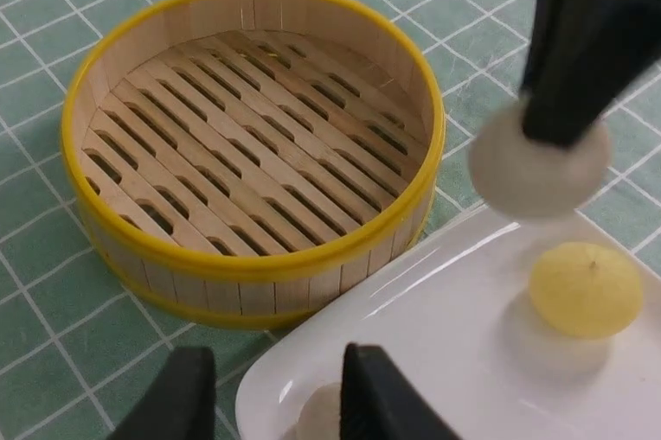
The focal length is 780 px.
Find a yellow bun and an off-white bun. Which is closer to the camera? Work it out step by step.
Yellow bun: pixel (585, 279), depth ≈ 39.7 cm
Off-white bun: pixel (535, 180), depth ≈ 33.4 cm
Depths: 33.4 < 39.7
Closer to the camera: off-white bun
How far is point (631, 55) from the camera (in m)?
0.289
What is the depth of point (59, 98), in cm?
54.8
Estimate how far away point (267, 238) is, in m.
0.435
